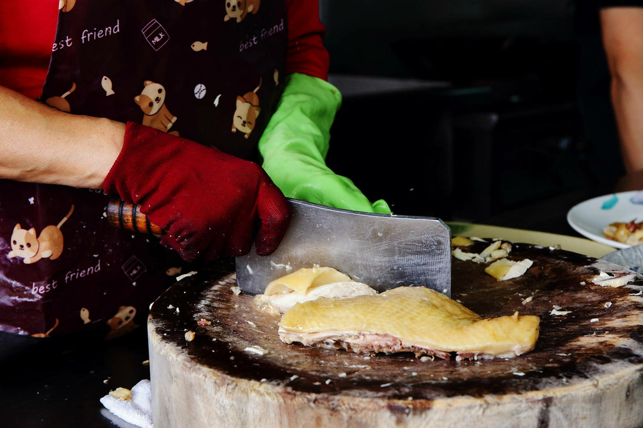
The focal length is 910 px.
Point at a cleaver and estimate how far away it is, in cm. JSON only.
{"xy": [340, 246], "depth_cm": 84.6}
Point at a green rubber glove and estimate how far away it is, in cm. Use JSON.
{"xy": [309, 147], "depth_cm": 97.9}
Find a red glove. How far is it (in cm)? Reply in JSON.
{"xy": [198, 194], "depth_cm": 79.2}
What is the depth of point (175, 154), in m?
0.803
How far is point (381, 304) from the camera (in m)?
0.778
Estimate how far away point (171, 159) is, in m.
0.800
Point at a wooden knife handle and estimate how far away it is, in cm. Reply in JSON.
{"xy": [130, 218], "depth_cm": 80.7}
